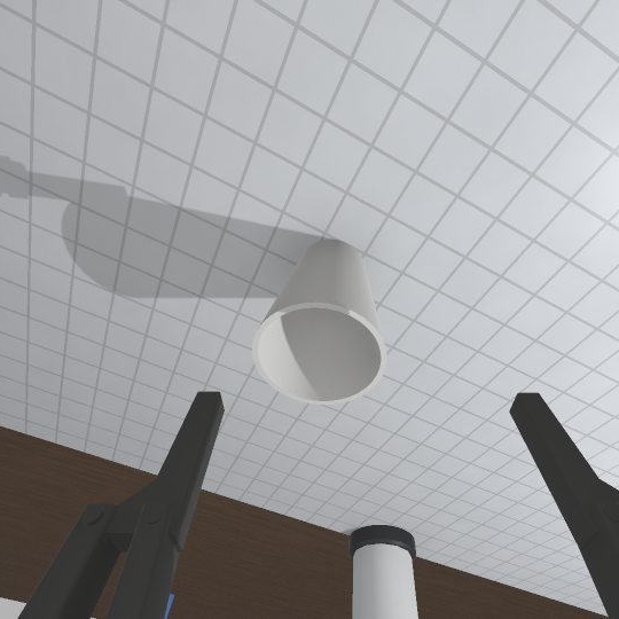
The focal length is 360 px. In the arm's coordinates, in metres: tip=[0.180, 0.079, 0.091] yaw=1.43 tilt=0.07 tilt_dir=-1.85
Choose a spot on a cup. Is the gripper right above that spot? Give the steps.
Cup: at (322, 337)
Spot straight below the gripper: (366, 323)
Gap right in the image: about -0.025 m
Gap up in the image: about -0.050 m
Image right, in the arm's axes = (cos(yaw), sin(yaw)) = (cos(1.43), sin(1.43)) = (0.140, 0.990)
Image up, in the arm's axes = (-sin(yaw), cos(yaw)) = (-0.990, 0.140)
Move = gap right * image right + gap up * image up = -0.025 * (0.140, 0.990) + (-0.050) * (-0.990, 0.140) = (0.046, -0.032) m
New position = tip + move = (0.180, 0.079) + (0.046, -0.032) = (0.226, 0.047) m
Length of the move = sqrt(0.046^2 + (-0.032)^2) = 0.056 m
Lined up (within 0.02 m)? 0.056 >= 0.02, so no
